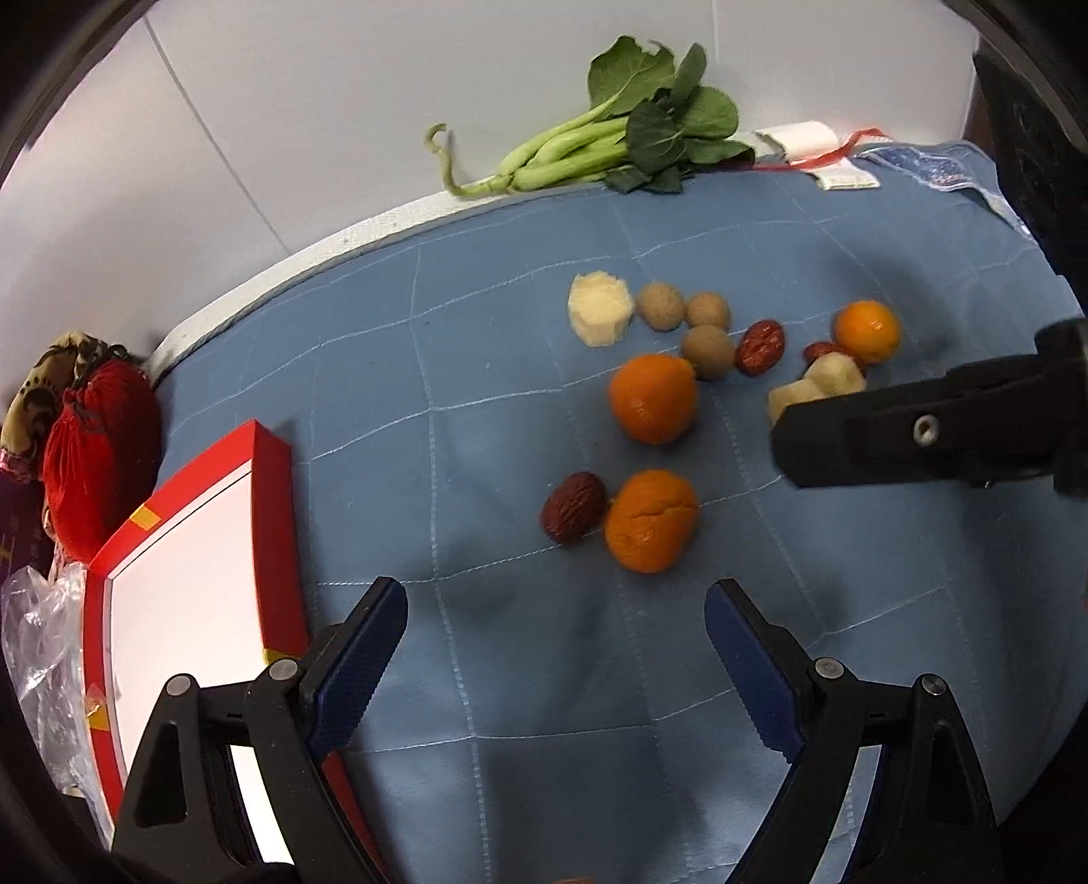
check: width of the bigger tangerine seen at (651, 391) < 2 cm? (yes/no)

No

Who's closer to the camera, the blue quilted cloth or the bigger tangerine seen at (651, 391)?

The blue quilted cloth

